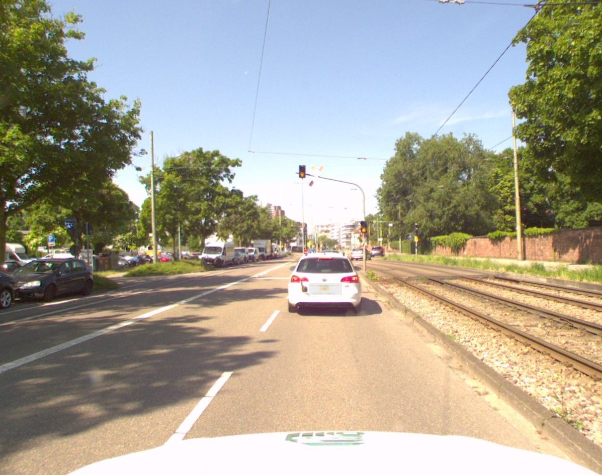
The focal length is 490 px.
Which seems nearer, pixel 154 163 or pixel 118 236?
pixel 154 163

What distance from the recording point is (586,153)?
22.9 metres

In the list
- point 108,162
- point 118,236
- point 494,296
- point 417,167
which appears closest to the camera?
point 494,296

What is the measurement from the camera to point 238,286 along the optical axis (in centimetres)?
1976

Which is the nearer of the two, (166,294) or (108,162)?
(166,294)

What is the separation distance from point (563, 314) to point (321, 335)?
4976 mm

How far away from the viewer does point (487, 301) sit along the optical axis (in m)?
13.4

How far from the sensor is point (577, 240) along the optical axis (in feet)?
90.7

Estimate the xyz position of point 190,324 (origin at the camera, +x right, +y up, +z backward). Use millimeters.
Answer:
(-2246, -1761, -10017)

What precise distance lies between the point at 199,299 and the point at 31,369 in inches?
336

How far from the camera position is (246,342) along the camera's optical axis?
7890 mm

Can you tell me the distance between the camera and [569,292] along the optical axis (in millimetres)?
14929

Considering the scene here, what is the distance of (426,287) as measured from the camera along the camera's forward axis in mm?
18275

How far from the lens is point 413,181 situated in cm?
7248

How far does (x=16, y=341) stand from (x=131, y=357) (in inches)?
117

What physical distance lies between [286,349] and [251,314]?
424 cm

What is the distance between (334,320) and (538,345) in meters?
4.22

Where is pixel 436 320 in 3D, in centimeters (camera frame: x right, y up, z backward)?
(281, -168, -991)

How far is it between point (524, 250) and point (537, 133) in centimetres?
1257

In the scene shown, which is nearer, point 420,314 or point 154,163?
point 420,314

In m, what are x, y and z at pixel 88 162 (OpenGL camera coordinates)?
(-8.46, 2.94, -19.92)

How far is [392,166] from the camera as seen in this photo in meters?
73.4

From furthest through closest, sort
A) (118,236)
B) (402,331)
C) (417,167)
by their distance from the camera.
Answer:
(118,236)
(417,167)
(402,331)
